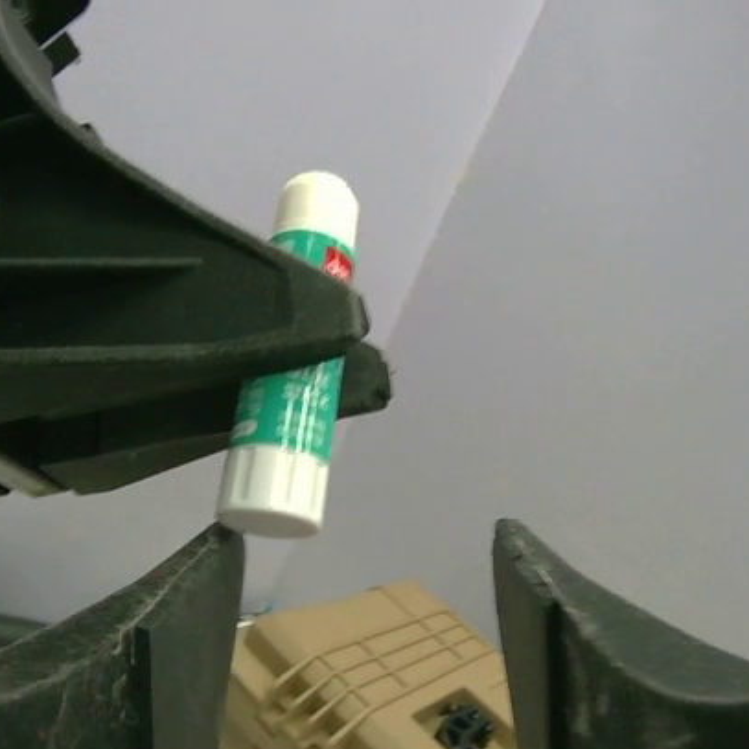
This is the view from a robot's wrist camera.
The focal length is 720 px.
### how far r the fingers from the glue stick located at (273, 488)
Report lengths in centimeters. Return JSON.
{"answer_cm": 3}

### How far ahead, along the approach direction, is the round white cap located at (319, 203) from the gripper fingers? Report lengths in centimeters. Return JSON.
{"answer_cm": 5}

